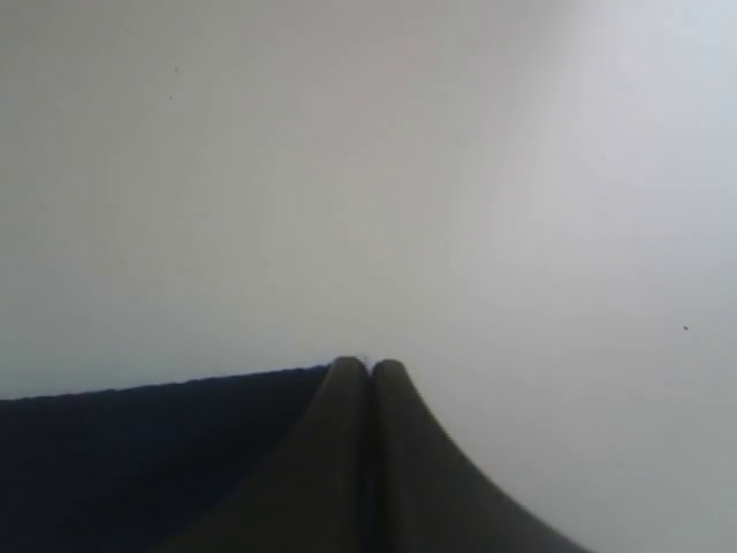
Query: Please compare pixel x=229, y=386 and pixel x=423, y=418 and say which is nearer to the camera.
Result: Pixel x=423, y=418 is nearer.
Query: Give me the range from the camera to pixel x=678, y=506. No need to be exact.
Result: Its depth is about 6 in.
Query: Which is the more distant of pixel x=628, y=104 and pixel x=363, y=297?
Result: Pixel x=628, y=104 is further.
Query: Need to know the nearer one: pixel x=69, y=357 or pixel x=410, y=151.
Result: It's pixel x=69, y=357.
